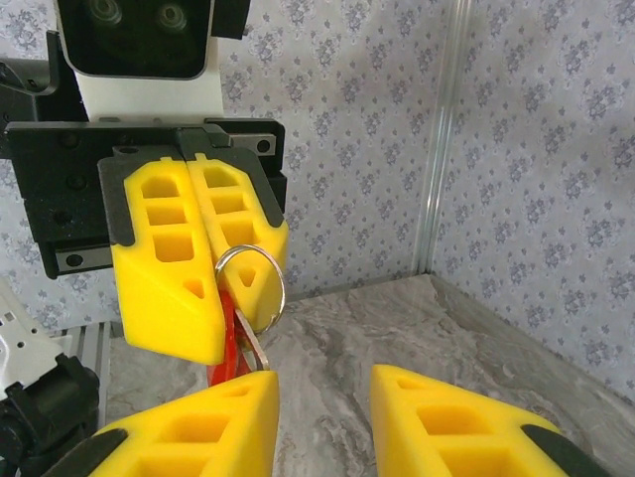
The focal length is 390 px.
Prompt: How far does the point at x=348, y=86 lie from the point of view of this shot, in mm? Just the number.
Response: 765

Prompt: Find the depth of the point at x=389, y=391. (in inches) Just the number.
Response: 3.0

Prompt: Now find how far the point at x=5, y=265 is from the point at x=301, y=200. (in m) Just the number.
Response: 0.523

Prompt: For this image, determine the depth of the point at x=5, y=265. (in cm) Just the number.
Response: 62.3

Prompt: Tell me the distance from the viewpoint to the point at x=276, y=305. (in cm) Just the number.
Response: 11.9

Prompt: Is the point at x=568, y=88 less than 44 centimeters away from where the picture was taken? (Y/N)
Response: N.

